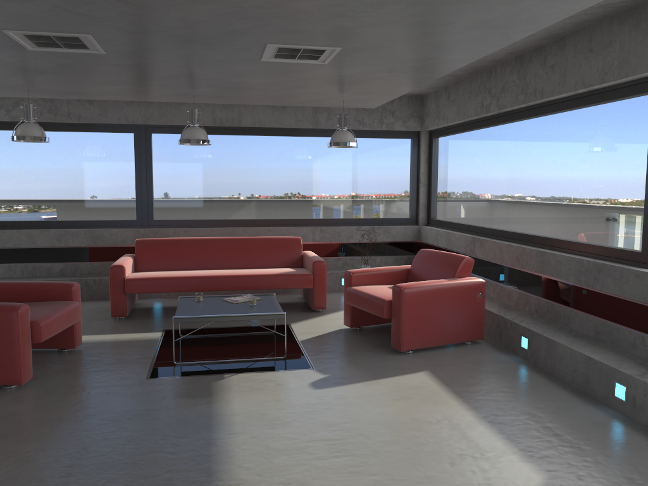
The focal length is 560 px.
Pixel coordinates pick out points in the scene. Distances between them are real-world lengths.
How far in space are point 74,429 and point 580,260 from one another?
430 cm

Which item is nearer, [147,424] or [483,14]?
[483,14]

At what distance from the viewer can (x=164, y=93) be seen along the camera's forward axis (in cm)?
640

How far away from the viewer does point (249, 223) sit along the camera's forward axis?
8.52 m

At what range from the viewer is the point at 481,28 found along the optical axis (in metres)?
3.69

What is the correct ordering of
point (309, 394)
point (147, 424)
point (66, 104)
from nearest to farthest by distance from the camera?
1. point (147, 424)
2. point (309, 394)
3. point (66, 104)

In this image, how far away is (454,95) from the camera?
7.59 m

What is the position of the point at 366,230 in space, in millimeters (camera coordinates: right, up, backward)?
(669, 193, -8792)

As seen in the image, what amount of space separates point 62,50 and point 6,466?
3006mm

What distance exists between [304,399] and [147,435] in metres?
1.16

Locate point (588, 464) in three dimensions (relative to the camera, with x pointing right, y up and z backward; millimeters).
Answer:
(1535, -1289, -3261)

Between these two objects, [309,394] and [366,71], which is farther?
[366,71]

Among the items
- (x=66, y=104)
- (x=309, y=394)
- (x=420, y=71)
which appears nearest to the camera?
(x=309, y=394)

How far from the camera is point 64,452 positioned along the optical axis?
338 centimetres

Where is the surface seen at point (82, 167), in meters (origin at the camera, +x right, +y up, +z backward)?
(-3.46, 1.08, -8.04)

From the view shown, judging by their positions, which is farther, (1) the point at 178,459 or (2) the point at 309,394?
(2) the point at 309,394

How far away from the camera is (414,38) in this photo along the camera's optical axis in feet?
13.0

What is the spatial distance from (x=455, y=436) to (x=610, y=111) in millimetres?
3181

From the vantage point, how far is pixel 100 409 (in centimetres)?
402

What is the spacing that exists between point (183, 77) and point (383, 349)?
3298mm

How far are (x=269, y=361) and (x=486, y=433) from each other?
7.09 feet

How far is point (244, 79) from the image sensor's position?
553 cm

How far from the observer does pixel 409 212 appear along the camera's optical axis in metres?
9.05
